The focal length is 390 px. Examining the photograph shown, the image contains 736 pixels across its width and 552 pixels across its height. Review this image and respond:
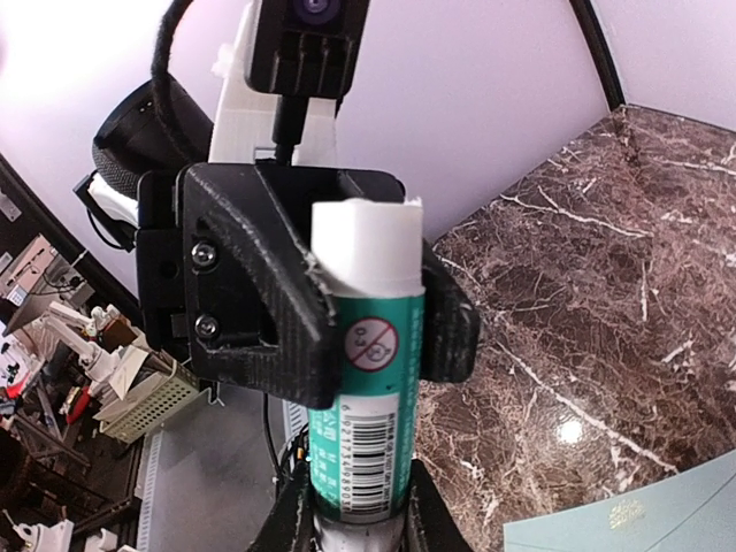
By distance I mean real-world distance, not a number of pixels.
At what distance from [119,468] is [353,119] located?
9.147ft

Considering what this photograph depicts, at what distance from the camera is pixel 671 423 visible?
254mm

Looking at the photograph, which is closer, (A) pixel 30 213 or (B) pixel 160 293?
(B) pixel 160 293

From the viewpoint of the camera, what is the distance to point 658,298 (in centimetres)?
34.1

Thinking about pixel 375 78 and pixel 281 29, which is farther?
pixel 375 78

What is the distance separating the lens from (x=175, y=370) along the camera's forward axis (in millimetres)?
700

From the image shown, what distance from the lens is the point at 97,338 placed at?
3.621 ft

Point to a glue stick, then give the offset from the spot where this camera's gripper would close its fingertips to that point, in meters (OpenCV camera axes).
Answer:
[359,380], offset (0.000, -0.034, -0.027)

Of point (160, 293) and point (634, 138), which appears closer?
point (160, 293)

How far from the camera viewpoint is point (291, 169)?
0.123 m

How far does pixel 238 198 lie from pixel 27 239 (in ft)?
2.672

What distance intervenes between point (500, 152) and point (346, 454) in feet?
2.266

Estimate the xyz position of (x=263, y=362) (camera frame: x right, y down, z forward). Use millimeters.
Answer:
(-19, 18, 78)

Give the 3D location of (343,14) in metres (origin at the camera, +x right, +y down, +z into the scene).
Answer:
(-0.004, -0.084, 0.107)

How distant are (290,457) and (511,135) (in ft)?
2.098

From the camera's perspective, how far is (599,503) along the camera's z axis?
0.249 meters

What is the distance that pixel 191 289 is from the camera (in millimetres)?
104

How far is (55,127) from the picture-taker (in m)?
0.470
